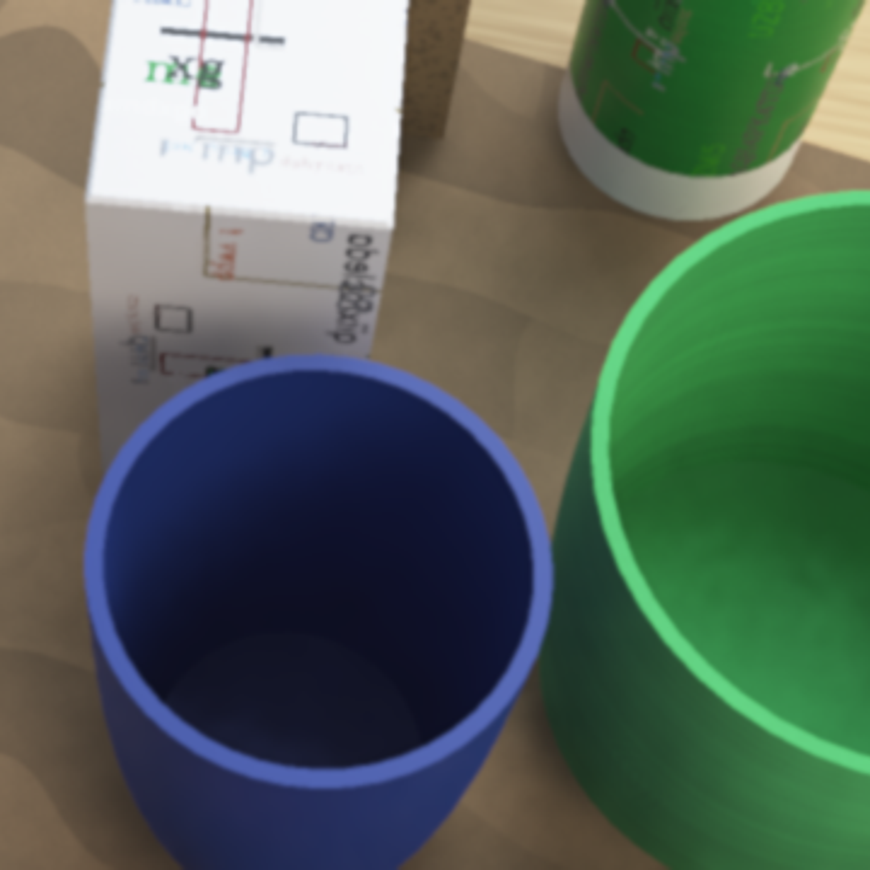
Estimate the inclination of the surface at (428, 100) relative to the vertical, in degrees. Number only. 0
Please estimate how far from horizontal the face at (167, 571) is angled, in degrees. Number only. 86
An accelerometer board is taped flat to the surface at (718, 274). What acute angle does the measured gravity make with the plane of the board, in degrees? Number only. 1
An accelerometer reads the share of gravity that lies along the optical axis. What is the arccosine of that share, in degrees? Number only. 27
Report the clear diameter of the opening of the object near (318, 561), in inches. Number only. 2.2
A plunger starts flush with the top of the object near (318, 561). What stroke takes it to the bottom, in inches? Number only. 3.4
